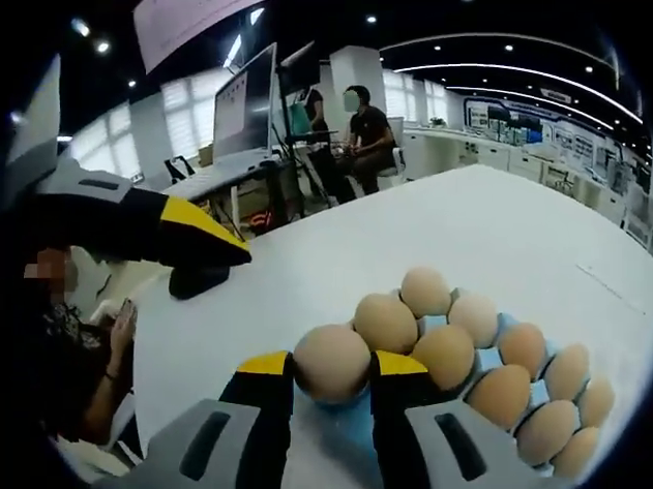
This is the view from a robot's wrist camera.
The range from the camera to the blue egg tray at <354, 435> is 8.6 centimeters.
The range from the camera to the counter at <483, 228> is 30.2 centimeters.
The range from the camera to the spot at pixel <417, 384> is 6.8 centimeters.
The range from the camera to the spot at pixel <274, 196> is 58.3 centimeters.
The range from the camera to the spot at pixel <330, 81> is 384.4 centimeters.
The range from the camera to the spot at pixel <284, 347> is 17.6 centimeters.
